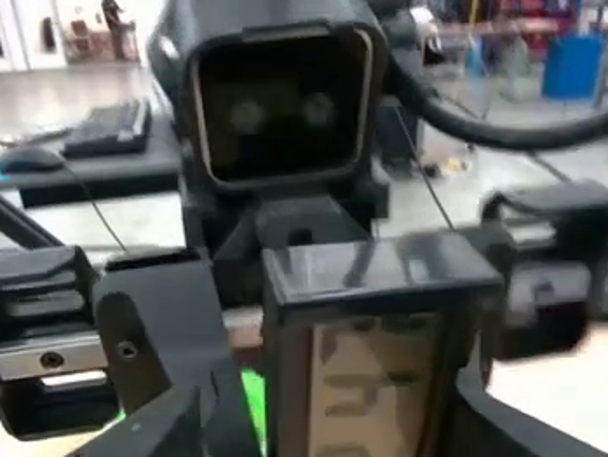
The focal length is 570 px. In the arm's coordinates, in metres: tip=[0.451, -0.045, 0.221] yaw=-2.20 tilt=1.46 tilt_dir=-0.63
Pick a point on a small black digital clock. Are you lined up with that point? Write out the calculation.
Small black digital clock: pixel (377, 302)
Where the gripper would land, going straight down: below the image
Gap right in the image ≈ 0.007 m
Gap up in the image ≈ -0.016 m, ignoring height (the point only appears above the landing spot because of the viewpoint)
Image right, in the arm's axes = (cos(yaw), sin(yaw)) = (cos(-2.20), sin(-2.20)) = (-0.589, -0.808)
Image up, in the arm's axes = (-sin(yaw), cos(yaw)) = (0.808, -0.589)
Move = gap right × image right + gap up × image up = 0.007 × (-0.589, -0.808) + (-0.016) × (0.808, -0.589) = (-0.017, 0.004) m
New position = tip + move = (0.451, -0.045) + (-0.017, 0.004) = (0.434, -0.041) m
Distance to move = √((-0.017)² + 0.004²) = 0.017 m
Lined up (within 0.02 m)? 0.017 < 0.02, so yes
